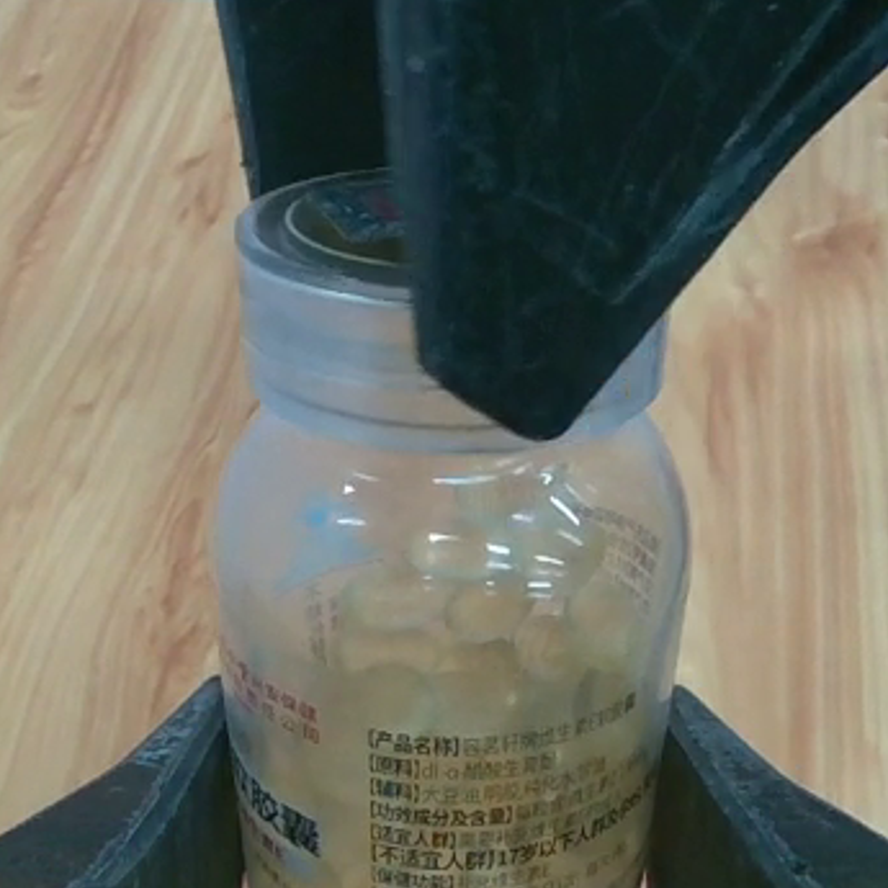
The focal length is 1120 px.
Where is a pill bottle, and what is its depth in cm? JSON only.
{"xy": [449, 557], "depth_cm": 9.9}
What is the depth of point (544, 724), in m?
0.105
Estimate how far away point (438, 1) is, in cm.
6.3
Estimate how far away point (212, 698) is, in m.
0.130
